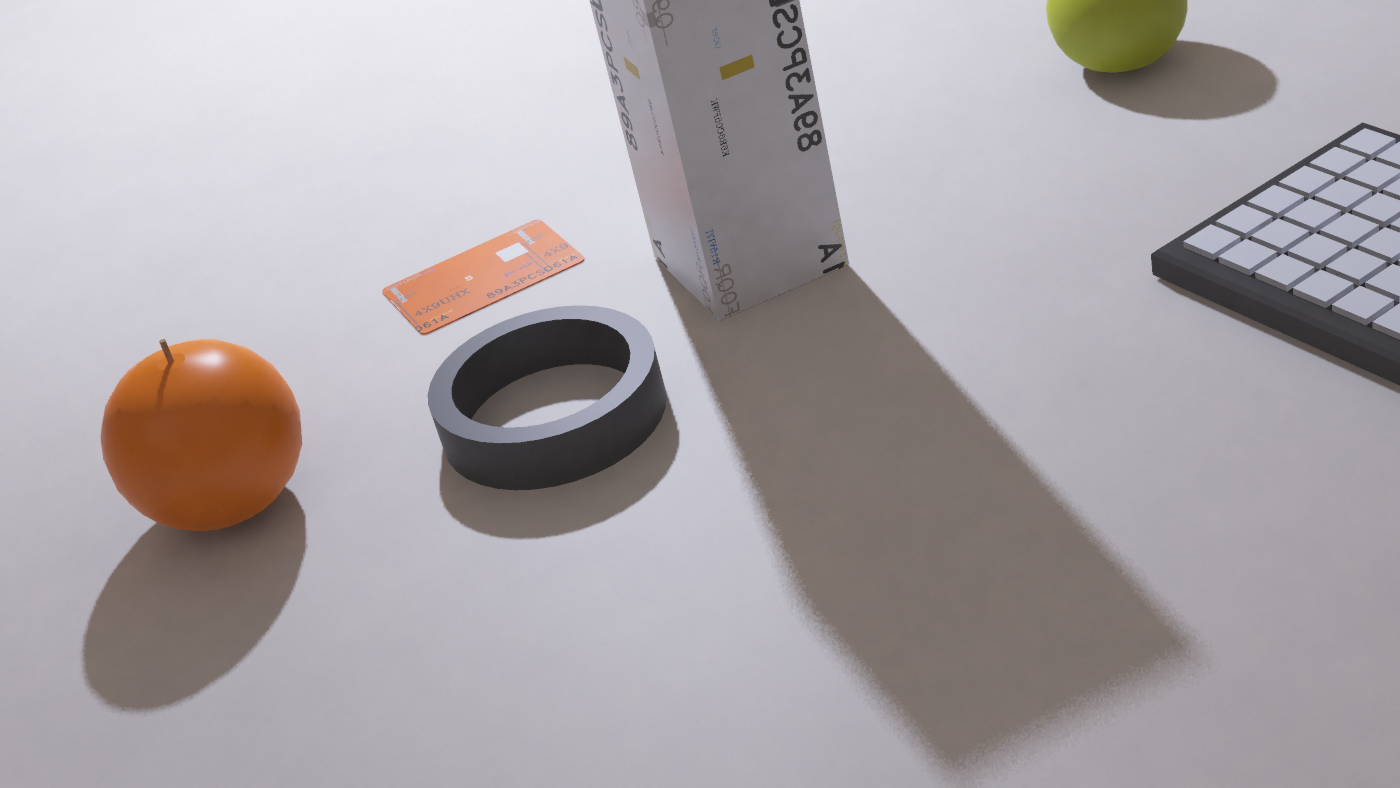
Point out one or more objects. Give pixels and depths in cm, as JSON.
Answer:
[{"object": "card", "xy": [482, 276], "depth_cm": 94.6}]

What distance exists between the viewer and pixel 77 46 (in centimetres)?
129.4

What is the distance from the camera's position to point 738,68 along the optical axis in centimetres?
81.9

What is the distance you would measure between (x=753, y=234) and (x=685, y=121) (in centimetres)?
6.6

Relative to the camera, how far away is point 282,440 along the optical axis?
0.80 m

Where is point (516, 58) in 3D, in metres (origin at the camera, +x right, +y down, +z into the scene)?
(-0.104, -0.191, 1.141)

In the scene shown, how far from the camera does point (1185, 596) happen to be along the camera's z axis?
2.222 feet

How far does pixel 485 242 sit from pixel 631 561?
10.65 inches

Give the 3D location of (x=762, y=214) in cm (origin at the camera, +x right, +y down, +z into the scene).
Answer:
(2.7, -7.7, 85.8)

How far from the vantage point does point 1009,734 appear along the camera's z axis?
64.3 cm

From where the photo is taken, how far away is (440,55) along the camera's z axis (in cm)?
116.6

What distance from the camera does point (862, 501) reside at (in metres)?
0.75

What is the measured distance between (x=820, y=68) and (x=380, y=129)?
0.24 metres

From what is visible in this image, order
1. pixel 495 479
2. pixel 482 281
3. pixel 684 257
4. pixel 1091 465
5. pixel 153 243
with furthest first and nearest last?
pixel 153 243, pixel 482 281, pixel 684 257, pixel 495 479, pixel 1091 465

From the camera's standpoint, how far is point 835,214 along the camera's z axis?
0.87 m

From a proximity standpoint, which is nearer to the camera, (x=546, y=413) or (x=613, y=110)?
(x=546, y=413)

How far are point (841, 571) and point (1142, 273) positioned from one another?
211 millimetres

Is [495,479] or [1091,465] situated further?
[495,479]
